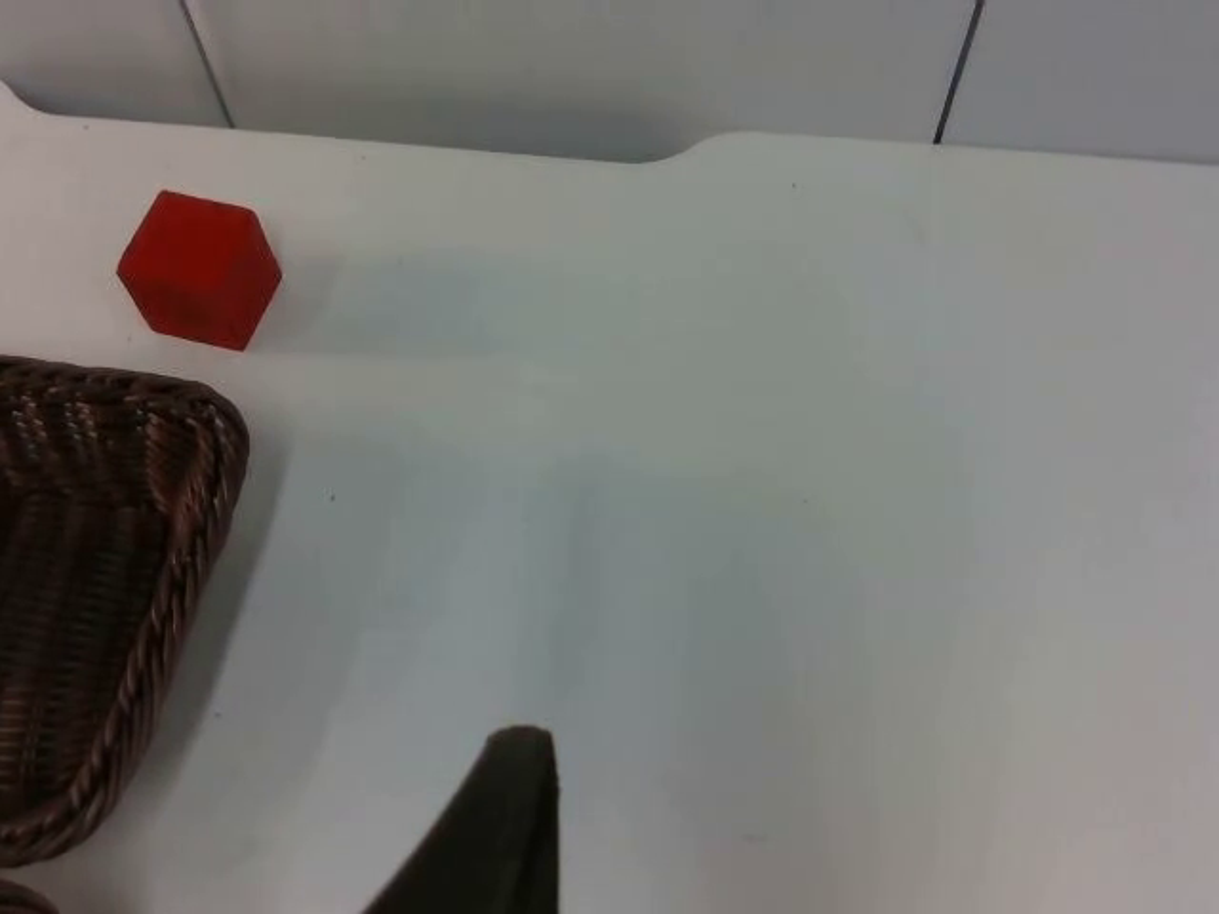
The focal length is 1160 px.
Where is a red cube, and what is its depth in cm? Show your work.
Position in the image: (197, 269)
Edge pixels: (125, 252), (277, 287)
Size in pixels = √((277 − 125)² + (287 − 252)²) = 156 px
Real size ≈ 7.1 cm
Depth = focal length × real size ÷ size in pixels = 1160 × 7.1 ÷ 156 = 52.8 cm
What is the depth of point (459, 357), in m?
0.561
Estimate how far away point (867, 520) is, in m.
0.513
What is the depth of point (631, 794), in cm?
45.6
